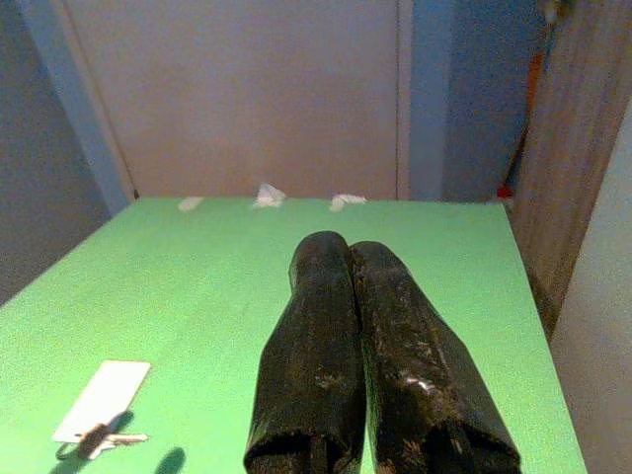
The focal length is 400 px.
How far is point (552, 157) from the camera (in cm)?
75.6
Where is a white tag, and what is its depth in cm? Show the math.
Location: (104, 400)
Opposite edges: (76, 441), (130, 361)
Size in pixels = √((130 - 76)² + (441 - 361)²) = 97 px
Actual size ≈ 8.3 cm
Depth = focal length · actual size / size in pixels = 400 · 8.3 / 97 = 34.2 cm
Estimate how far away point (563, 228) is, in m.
0.722
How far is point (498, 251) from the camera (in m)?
0.512
